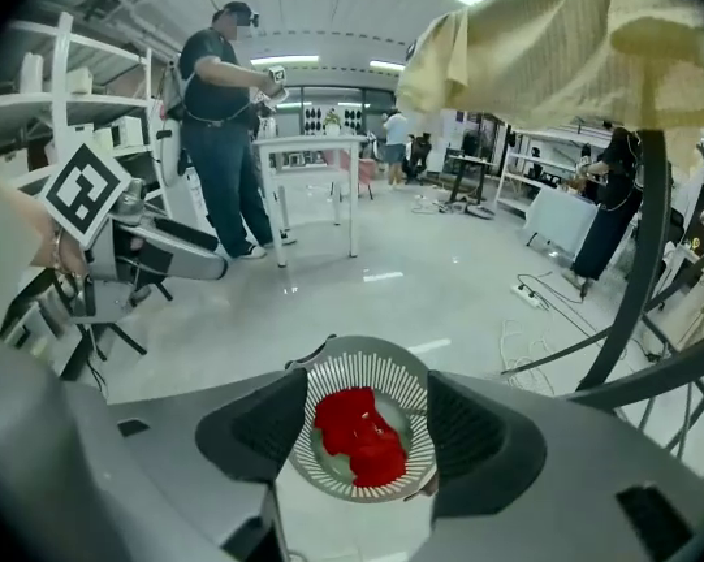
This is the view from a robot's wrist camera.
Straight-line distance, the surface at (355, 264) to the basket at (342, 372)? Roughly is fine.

0.86 m

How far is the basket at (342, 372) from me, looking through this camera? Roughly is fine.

0.52 m

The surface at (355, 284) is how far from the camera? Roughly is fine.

1.13 m

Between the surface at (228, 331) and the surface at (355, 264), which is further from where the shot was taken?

the surface at (355, 264)

